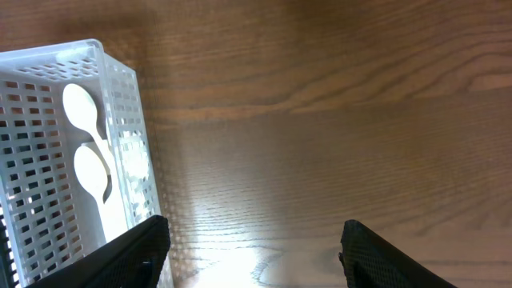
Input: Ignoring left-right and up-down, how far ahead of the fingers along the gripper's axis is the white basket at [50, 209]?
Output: 0.163 m.
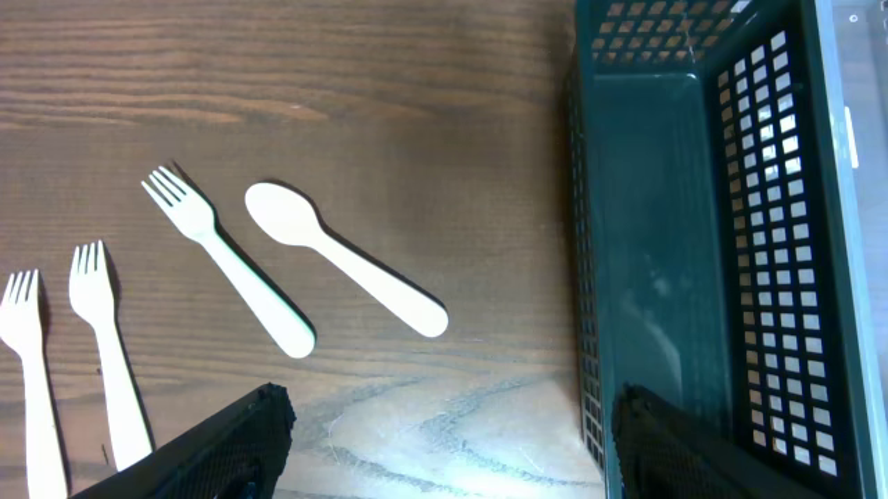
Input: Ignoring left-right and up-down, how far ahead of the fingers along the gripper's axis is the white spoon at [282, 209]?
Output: 0.218 m.
